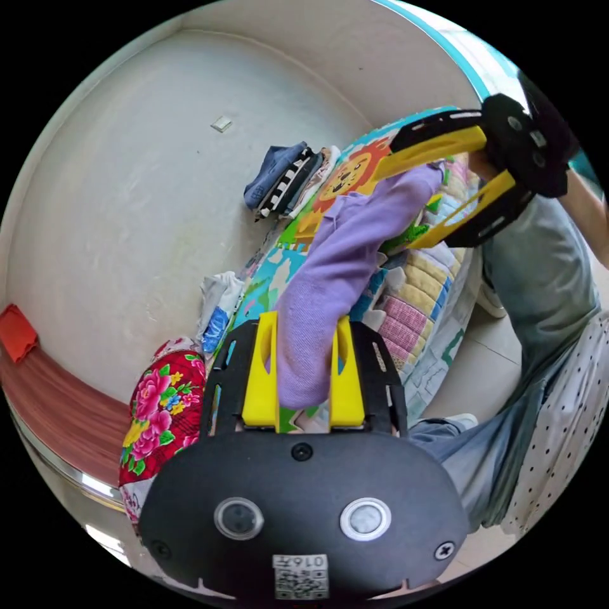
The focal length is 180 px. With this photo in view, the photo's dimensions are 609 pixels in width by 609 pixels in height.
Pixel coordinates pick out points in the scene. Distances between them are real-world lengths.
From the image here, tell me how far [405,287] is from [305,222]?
557 mm

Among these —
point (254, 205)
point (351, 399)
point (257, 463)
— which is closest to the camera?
point (257, 463)

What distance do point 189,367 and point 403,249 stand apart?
1046 millimetres

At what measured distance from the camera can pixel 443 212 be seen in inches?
9.83

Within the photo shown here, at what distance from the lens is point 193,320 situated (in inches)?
44.68

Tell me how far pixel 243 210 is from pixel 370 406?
132.2 cm

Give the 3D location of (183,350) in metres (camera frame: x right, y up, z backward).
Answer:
(-0.772, -0.255, -0.924)

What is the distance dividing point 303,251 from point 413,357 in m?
0.449

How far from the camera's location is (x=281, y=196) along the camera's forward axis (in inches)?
31.06

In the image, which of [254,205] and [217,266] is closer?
[254,205]

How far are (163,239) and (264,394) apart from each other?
130.3 cm

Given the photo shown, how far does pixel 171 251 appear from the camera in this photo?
3.029ft

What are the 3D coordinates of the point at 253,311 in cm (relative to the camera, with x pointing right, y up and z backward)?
(-21.7, -0.8, -68.5)

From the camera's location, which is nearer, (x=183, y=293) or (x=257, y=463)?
(x=257, y=463)

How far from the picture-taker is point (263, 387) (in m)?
0.071

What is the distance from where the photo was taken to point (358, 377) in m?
0.075

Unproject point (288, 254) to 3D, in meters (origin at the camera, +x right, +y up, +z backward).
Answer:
(-0.074, 0.210, -0.663)

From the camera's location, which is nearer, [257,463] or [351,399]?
[257,463]

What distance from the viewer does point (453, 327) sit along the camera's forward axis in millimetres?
349

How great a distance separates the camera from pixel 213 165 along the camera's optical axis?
0.856 m

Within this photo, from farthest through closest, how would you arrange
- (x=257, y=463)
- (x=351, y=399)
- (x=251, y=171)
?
(x=251, y=171) → (x=351, y=399) → (x=257, y=463)

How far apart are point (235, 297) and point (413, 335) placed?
2.648 feet

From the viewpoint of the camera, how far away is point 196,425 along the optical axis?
50.7 cm
